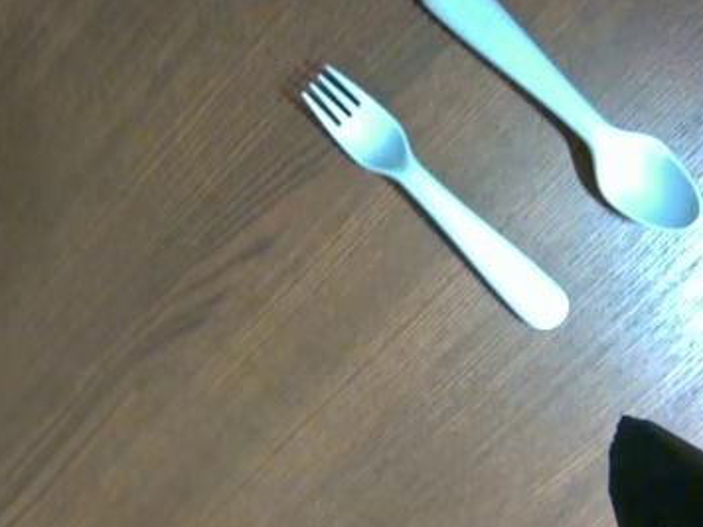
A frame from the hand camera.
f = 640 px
Which way to the white fork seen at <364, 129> from the tool tip, left or right?
Right
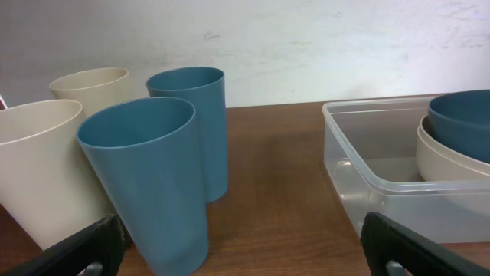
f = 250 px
Which way to the container seen at <441, 208> from the tool tip, left or right?
Right
